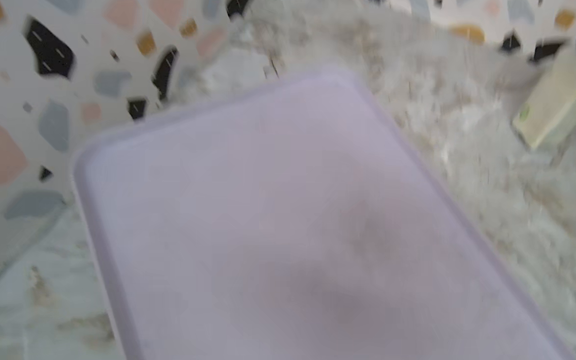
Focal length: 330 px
Checking: how far is the spot at (350,140) from my camera right now? [m] A rough figure will do. -> 0.33 metres
Checking: how far is the spot at (180,86) from my camera right now? [m] A rough figure will do. -> 0.44 metres
Checking: how far is the spot at (106,217) from my camera right now? [m] A rough figure will do. -> 0.30 metres
